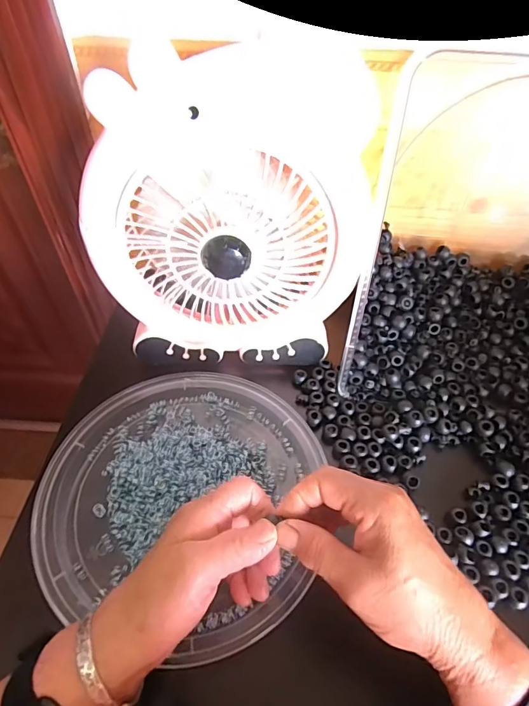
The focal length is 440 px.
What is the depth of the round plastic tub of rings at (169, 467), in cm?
37.9
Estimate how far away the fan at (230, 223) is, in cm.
38.9
